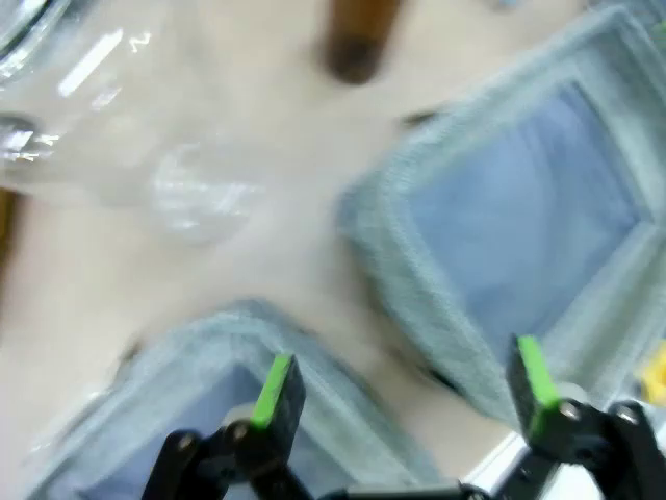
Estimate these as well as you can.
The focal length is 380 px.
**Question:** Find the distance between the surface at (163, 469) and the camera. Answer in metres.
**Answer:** 0.077 m.

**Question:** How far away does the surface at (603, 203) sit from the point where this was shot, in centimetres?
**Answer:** 28.2 cm.

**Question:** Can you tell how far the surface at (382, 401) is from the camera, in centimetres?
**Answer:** 26.7 cm.

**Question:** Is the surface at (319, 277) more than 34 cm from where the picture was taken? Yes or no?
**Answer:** No.

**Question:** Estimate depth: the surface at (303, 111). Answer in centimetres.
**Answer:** 27.1 cm.

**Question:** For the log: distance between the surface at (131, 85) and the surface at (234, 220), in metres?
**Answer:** 0.152 m.

